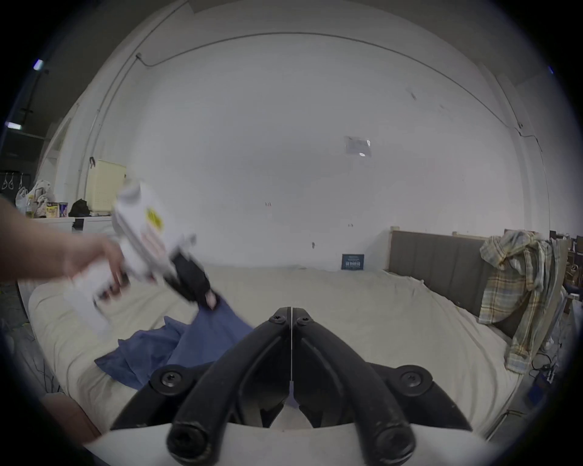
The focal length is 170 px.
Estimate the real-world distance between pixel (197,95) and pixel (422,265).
88.5 inches
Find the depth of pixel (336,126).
46.5 inches
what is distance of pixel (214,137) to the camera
46.7 inches
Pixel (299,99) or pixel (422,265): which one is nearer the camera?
pixel (422,265)
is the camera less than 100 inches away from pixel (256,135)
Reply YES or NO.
YES
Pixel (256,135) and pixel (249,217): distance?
25.3 inches
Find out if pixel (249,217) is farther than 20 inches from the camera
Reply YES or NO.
YES
